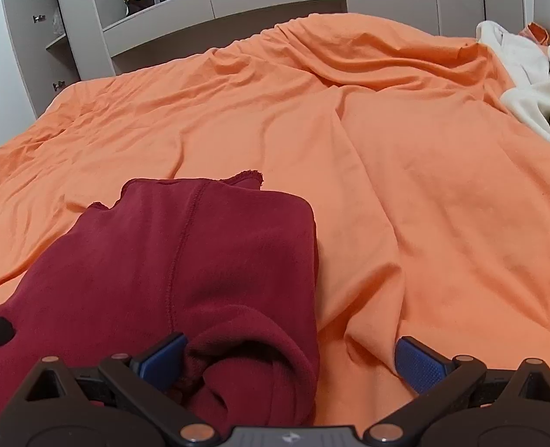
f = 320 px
Is the point at [101, 400] or the sheet at pixel [441, 178] the nearer one? the point at [101, 400]
Find the depth of the point at [436, 129]. Measure in m. Round it. 0.30 m
Please report the distance between the lens and the point at [351, 207]. Measure in m. Round it. 0.27 m
Depth-wise, the point at [263, 135] or the point at [433, 214]: which comes first? the point at [433, 214]
please estimate depth for the point at [132, 425]
Measure in m. Round it. 0.05 m
